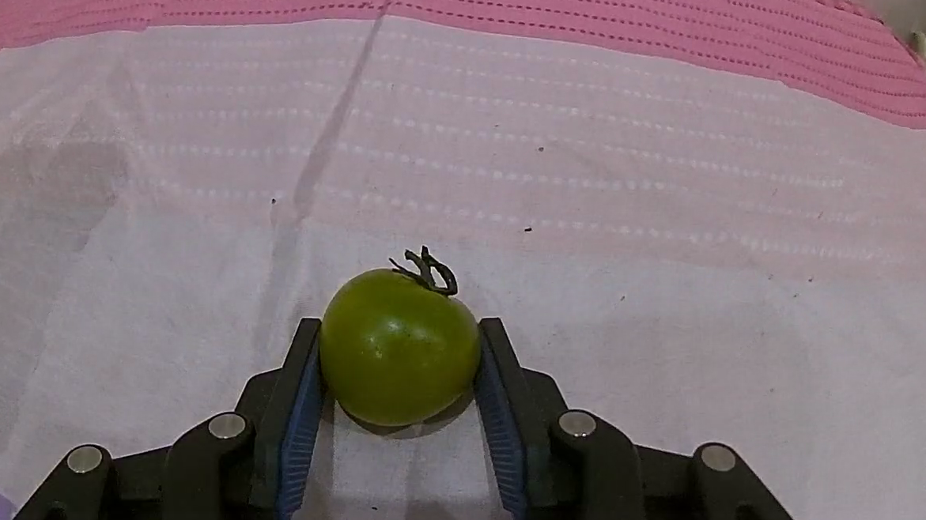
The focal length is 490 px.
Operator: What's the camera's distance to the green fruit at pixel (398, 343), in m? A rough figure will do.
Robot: Depth: 0.10 meters.
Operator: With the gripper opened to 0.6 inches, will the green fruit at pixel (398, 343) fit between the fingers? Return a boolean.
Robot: False
